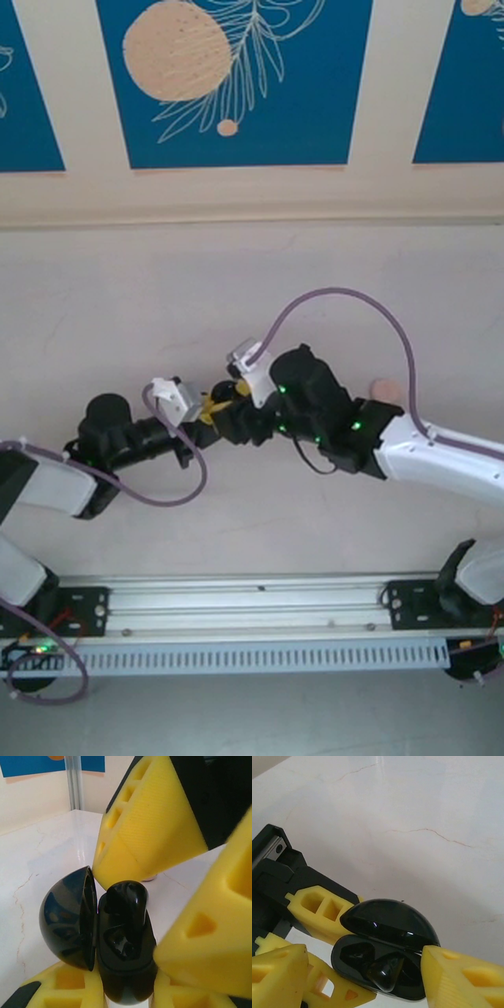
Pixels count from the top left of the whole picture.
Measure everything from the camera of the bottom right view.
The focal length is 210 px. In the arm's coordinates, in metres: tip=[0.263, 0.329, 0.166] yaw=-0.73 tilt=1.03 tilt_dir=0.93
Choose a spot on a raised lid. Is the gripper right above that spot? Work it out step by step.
Raised lid: pixel (391, 922)
Going straight down, the gripper lands at: (366, 958)
Offset right in the picture ≈ 0.013 m
Offset up in the picture ≈ 0.012 m
Picture right, in the arm's axes = (cos(yaw), sin(yaw)) = (cos(-0.73), sin(-0.73)) = (0.745, -0.667)
Picture up, in the arm's axes = (-sin(yaw), cos(yaw)) = (0.667, 0.745)
Move = offset right · picture right + offset up · picture up = 0.013 · (0.745, -0.667) + 0.012 · (0.667, 0.745) = (0.018, 0.000) m
New position = tip + move = (0.263, 0.329) + (0.018, 0.000) = (0.281, 0.329) m
Distance to move = √(0.018² + 0.000²) = 0.018 m
Lined up (within 0.02 m)? 0.018 < 0.02, so yes
